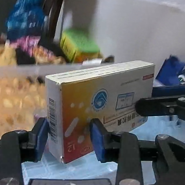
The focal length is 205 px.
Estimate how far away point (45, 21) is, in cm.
154.0
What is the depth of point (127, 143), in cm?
9.7
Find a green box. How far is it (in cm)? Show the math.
Location: (79, 43)
Opposite edges: (61, 48), (94, 41)
Size in the image = sqrt((94 - 61)^2 + (48 - 41)^2) = 34 px
True size: about 21.2 cm
Distance from the camera = focal length * true size / size in the image = 205 * 21.2 / 34 = 127.8 cm
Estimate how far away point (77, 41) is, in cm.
120.8
